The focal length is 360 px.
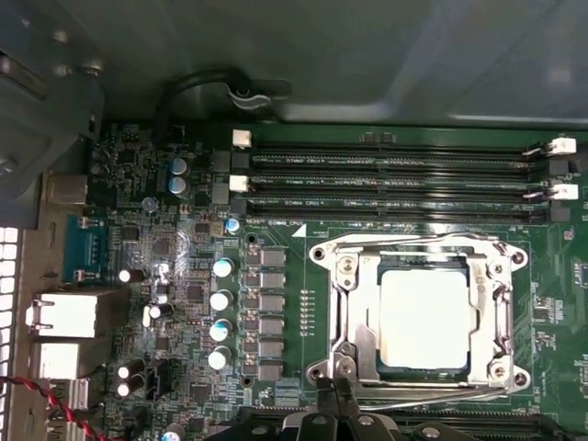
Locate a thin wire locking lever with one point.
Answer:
[442,398]

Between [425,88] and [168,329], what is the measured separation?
0.154m

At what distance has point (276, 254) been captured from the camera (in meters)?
0.165

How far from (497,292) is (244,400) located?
0.126m

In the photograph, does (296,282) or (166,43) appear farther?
(296,282)

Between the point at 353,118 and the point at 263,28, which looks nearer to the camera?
the point at 263,28

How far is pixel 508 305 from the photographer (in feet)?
0.537

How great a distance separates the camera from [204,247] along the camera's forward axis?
0.172m

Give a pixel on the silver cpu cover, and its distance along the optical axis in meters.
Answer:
[354, 313], 0.164 meters

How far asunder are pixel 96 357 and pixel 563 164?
0.715 feet

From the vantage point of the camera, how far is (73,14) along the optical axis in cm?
10.1

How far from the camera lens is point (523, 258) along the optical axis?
0.171 meters

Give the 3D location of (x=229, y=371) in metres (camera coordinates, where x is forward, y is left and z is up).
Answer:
(0.168, 0.030, -0.068)

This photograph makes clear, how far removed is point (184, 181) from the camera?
16.7 cm

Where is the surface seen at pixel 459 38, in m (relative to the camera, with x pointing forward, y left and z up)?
(0.111, -0.051, 0.058)

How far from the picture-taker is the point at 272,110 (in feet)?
0.560

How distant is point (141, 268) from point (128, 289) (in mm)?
11

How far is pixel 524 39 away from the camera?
109 millimetres

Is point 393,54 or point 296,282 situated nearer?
point 393,54
